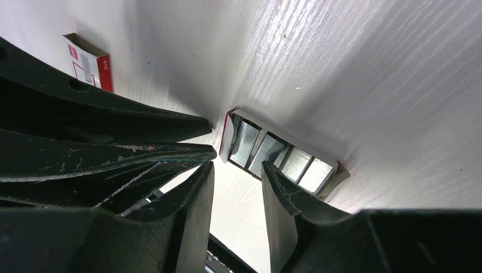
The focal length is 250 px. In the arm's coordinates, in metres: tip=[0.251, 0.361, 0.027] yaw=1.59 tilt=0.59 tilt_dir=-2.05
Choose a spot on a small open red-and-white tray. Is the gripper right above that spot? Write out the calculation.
Small open red-and-white tray: pixel (228, 135)
Going straight down, the gripper lands at: (246, 154)
Error right in the picture ~ -0.014 m
Error up in the picture ~ 0.010 m
Picture right, in the arm's axes = (cos(yaw), sin(yaw)) = (cos(1.59), sin(1.59)) = (-0.019, 1.000)
Picture up, in the arm's axes = (-sin(yaw), cos(yaw)) = (-1.000, -0.019)
Move = error right * picture right + error up * picture up = -0.014 * (-0.019, 1.000) + 0.010 * (-1.000, -0.019) = (-0.010, -0.014) m
New position = tip + move = (0.251, 0.361) + (-0.010, -0.014) = (0.241, 0.347) m
Length of the move = sqrt((-0.010)**2 + (-0.014)**2) = 0.017 m
Lined up (within 0.02 m)? 0.017 < 0.02, so yes
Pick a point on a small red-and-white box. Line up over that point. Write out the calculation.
Small red-and-white box: pixel (88, 62)
Going straight down, the gripper lands at: (246, 154)
Error right in the picture ~ -0.141 m
Error up in the picture ~ 0.038 m
Picture right, in the arm's axes = (cos(yaw), sin(yaw)) = (cos(1.59), sin(1.59)) = (-0.019, 1.000)
Picture up, in the arm's axes = (-sin(yaw), cos(yaw)) = (-1.000, -0.019)
Move = error right * picture right + error up * picture up = -0.141 * (-0.019, 1.000) + 0.038 * (-1.000, -0.019) = (-0.035, -0.142) m
New position = tip + move = (0.251, 0.361) + (-0.035, -0.142) = (0.216, 0.219) m
Length of the move = sqrt((-0.035)**2 + (-0.142)**2) = 0.146 m
Lined up already (within 0.02 m)? 0.146 >= 0.02, so no
